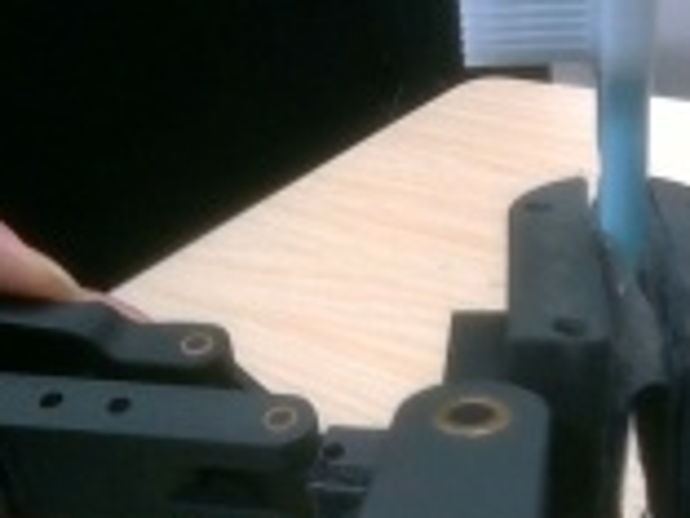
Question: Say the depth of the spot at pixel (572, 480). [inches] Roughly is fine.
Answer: Somewhere near 3 in.

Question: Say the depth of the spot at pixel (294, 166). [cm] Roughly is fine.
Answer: I'd estimate 153 cm.

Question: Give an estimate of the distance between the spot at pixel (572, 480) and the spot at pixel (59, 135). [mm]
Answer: About 1272 mm, straight-line.

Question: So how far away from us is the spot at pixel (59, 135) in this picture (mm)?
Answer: It's roughly 1282 mm from the lens.

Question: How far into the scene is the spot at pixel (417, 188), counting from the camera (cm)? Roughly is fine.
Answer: 53 cm from the camera.

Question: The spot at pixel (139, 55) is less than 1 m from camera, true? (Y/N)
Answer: N

